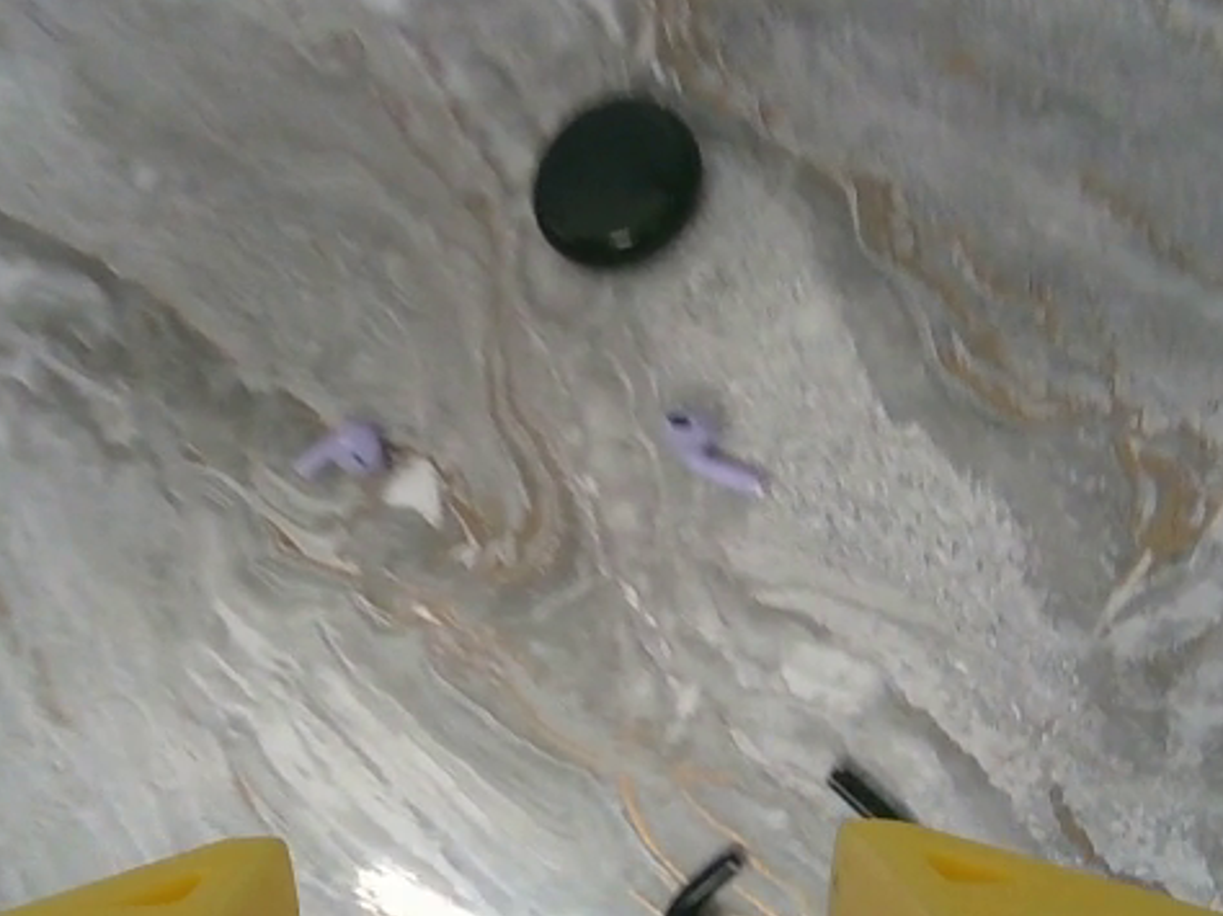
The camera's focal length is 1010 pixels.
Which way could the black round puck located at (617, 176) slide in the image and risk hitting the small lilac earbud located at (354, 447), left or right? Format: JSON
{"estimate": "left"}
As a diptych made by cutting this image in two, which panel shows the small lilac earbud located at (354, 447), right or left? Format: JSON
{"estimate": "left"}
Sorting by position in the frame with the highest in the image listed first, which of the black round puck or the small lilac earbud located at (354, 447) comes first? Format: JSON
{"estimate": "the black round puck"}
